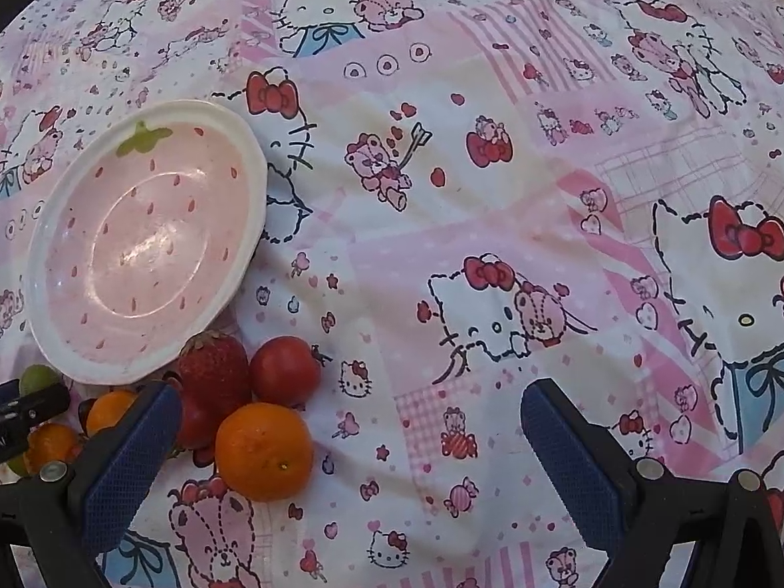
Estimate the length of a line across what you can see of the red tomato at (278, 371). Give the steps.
Physical size ≈ 3.2 cm
Edge pixels: (249, 371), (321, 371)
Size in the image = 321 - 249 = 72 px
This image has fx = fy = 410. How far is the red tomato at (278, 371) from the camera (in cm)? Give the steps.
Distance = focal length · physical size / size in the image = 410 · 3.2 / 72 = 18.2 cm
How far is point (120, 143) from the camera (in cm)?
26.6
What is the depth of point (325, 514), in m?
0.152
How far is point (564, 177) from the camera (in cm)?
18.6
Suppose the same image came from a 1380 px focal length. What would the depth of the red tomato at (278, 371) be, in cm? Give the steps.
Distance = focal length · physical size / size in the image = 1380 · 3.2 / 72 = 61.3 cm
